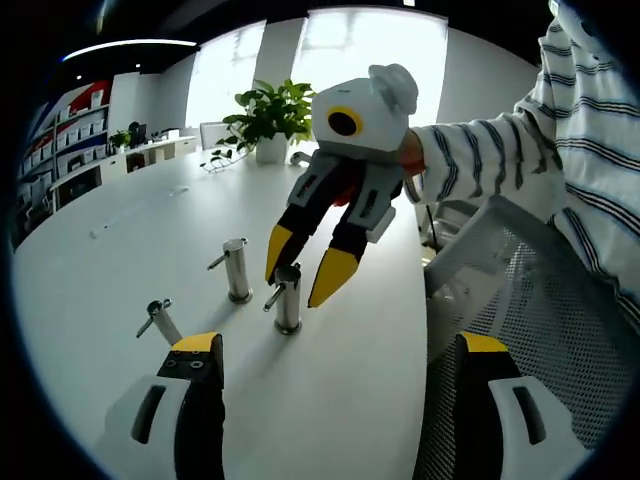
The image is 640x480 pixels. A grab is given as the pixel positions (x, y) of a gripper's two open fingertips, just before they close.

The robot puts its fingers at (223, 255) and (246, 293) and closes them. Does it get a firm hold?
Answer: Yes

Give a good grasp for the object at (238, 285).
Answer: [[220, 273], [252, 273]]

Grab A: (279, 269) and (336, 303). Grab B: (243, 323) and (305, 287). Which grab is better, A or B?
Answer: B

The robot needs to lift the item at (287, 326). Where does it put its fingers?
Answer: [[265, 285], [311, 318]]

